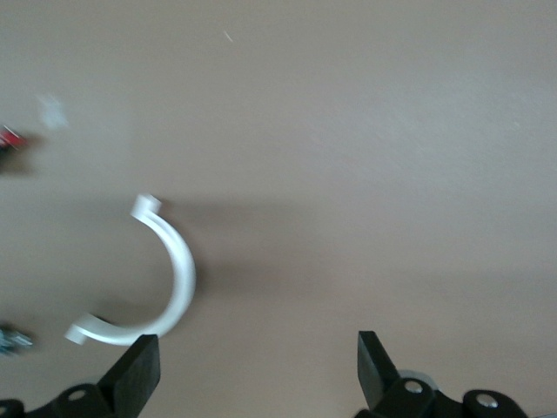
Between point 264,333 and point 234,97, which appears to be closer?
point 234,97

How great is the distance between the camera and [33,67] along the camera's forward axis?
37.8cm

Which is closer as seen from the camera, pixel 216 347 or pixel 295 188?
pixel 295 188

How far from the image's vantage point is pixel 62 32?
0.37m

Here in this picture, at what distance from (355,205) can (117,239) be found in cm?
28.4

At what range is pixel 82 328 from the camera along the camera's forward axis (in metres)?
0.41

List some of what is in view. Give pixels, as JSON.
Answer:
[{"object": "white C-shaped ring", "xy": [184, 274]}]

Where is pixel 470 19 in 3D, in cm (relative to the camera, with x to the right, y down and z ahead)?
(20.0, -20.4, 35.2)

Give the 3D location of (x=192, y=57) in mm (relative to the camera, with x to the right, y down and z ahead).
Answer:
(-98, -171, 370)

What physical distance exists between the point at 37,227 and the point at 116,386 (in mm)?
377

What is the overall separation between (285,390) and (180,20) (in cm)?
45.1

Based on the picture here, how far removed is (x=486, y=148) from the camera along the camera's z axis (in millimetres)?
370

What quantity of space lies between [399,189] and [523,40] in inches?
7.85

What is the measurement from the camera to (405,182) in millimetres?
379

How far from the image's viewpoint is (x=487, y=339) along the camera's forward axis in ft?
1.31

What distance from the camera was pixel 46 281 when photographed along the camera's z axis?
413mm

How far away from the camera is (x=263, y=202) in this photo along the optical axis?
1.276 feet

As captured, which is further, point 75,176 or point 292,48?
point 75,176
